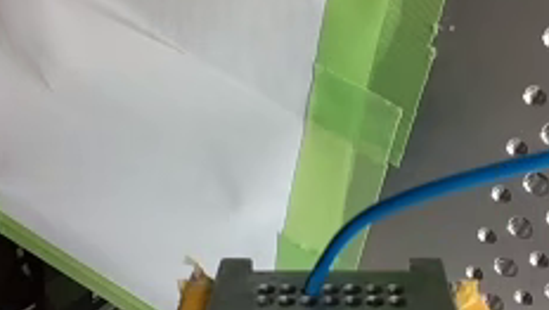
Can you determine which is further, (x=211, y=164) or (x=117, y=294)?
(x=117, y=294)

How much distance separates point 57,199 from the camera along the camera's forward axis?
46.1 centimetres

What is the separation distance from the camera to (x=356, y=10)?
24.7 cm

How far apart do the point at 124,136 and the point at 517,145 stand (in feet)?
0.71

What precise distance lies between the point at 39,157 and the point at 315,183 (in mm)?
227

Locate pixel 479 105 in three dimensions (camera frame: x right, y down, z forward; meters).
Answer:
(0.068, -0.017, 0.235)

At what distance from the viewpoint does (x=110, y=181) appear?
41.0cm

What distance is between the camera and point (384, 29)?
9.62 inches

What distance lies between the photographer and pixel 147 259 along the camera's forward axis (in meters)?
0.42

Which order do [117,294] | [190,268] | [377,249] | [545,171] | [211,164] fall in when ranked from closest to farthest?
[545,171] < [377,249] < [211,164] < [190,268] < [117,294]

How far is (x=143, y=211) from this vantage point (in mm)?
400

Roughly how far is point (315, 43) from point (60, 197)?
0.828ft

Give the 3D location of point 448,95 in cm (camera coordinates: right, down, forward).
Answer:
(5.9, -2.0, 24.0)

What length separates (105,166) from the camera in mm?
408

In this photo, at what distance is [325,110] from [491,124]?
6.7 cm

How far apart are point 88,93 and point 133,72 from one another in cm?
4.9

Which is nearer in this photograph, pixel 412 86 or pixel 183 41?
pixel 412 86

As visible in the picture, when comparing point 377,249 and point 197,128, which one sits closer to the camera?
point 377,249

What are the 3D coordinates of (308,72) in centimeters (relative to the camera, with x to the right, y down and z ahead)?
(1.3, -3.2, 27.5)

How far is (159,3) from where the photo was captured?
317mm

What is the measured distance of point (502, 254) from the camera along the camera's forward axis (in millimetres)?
258

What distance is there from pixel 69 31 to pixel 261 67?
136 mm

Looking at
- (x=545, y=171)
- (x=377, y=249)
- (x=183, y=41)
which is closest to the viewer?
(x=545, y=171)
